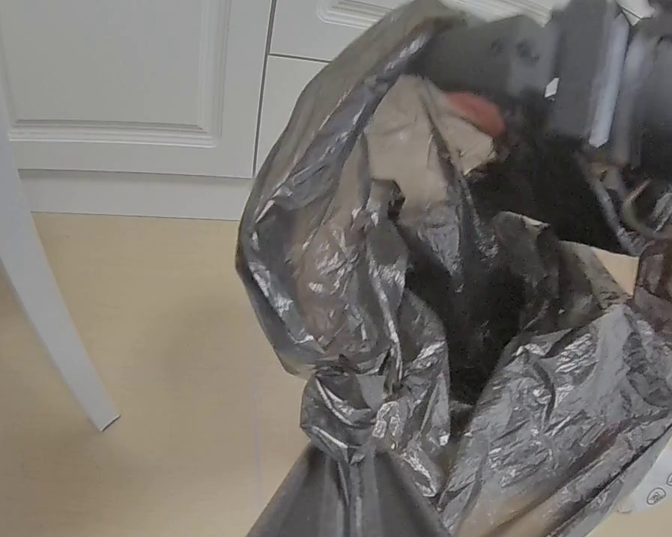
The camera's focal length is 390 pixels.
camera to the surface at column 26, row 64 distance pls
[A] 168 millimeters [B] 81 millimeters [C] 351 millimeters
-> C
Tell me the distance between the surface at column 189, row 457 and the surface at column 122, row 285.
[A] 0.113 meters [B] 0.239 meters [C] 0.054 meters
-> B
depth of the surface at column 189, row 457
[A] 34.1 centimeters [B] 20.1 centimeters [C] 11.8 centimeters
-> A
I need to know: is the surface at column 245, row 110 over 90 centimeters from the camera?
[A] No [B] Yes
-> A
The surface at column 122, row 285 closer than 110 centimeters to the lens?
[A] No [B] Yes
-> B
